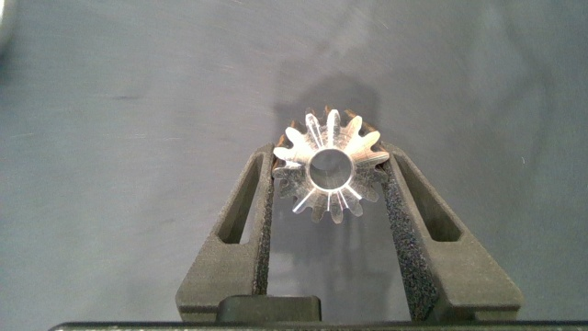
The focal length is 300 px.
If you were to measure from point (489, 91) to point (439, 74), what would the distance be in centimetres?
2.9

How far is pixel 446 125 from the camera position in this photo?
0.551ft

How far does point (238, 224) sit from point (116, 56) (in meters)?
0.149

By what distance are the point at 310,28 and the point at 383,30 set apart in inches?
1.56

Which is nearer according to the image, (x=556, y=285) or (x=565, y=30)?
(x=565, y=30)

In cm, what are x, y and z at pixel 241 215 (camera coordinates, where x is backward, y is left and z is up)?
(-8.9, 1.7, -1.5)

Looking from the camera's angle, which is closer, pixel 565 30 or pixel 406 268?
pixel 406 268

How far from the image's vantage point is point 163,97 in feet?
0.579

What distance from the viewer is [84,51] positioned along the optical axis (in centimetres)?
17.5

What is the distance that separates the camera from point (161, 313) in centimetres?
20.5

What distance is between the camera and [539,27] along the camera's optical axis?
155 millimetres

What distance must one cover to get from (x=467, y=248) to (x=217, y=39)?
6.23 inches

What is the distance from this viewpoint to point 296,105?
17.2 centimetres

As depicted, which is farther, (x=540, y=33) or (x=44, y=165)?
(x=44, y=165)

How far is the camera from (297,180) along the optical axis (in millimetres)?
107

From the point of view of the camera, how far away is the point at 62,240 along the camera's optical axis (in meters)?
0.201

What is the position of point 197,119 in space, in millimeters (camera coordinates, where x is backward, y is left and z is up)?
(-178, 60, 28)

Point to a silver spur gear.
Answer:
(328, 169)
